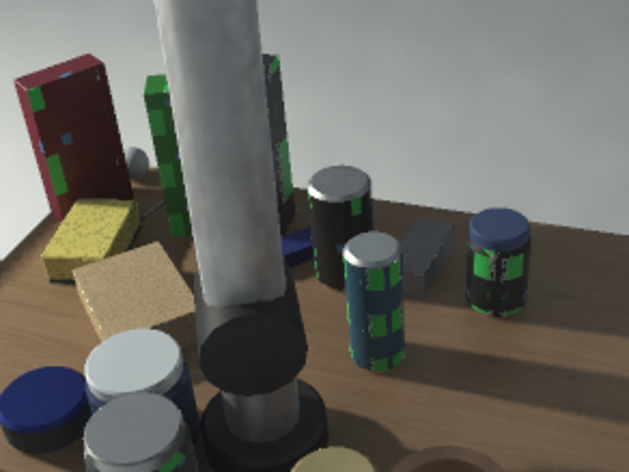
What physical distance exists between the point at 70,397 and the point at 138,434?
0.17m

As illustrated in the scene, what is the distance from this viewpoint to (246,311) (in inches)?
28.51

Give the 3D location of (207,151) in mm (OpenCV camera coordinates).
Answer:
(-72, -57, 654)

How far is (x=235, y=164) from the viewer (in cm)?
66.0

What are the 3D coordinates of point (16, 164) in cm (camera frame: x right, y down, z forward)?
(-80.1, -19.0, 259.4)

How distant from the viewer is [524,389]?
2.939 feet

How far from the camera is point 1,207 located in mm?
2425

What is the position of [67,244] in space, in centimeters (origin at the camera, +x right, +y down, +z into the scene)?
(-27.4, 1.0, 107.3)

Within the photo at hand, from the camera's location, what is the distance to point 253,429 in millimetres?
812

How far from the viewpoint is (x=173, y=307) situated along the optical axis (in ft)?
3.18

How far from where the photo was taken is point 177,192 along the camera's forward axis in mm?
1101

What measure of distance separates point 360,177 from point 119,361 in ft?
1.03

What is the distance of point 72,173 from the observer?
114.0cm

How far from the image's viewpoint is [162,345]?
0.84 metres
